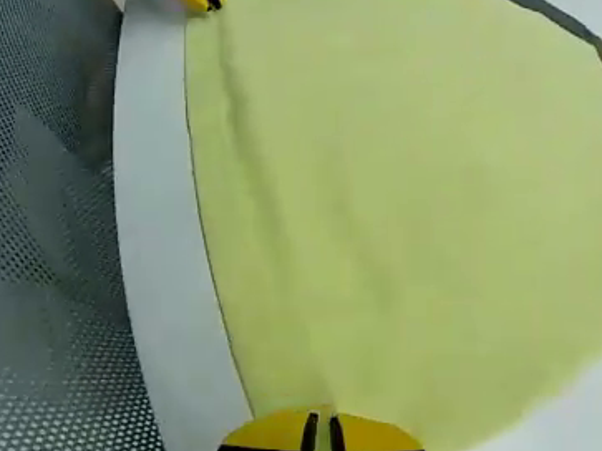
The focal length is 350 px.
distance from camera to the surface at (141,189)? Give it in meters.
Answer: 0.170
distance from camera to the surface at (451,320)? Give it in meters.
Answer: 0.132
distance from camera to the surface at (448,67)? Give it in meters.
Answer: 0.201
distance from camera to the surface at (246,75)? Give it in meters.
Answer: 0.204
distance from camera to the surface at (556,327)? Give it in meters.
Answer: 0.127
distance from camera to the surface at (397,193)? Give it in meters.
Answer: 0.160
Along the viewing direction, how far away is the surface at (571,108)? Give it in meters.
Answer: 0.186
